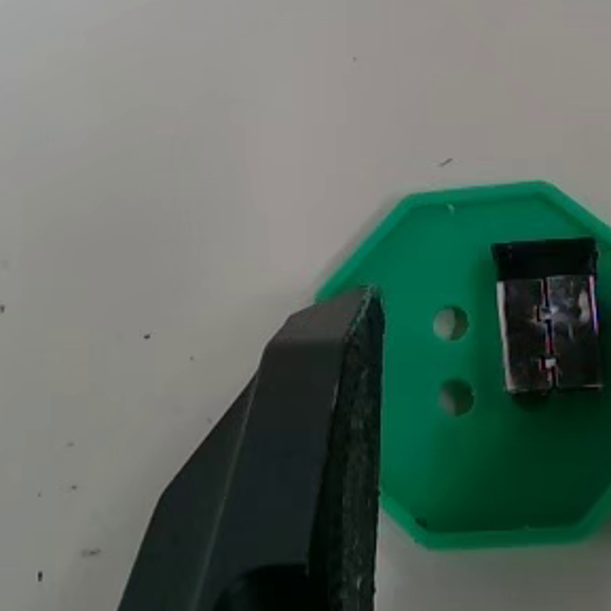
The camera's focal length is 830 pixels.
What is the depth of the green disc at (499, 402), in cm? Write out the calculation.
Actual size ≈ 4.7 cm
Opposite edges: (479, 188), (513, 545)
Size in the image = sqrt((513 - 479)^2 + (545 - 188)^2) = 359 px
Distance = focal length * actual size / size in the image = 830 * 4.7 / 359 = 10.9 cm
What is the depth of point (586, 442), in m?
0.104
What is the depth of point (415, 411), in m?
0.109
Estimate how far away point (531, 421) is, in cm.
10.6
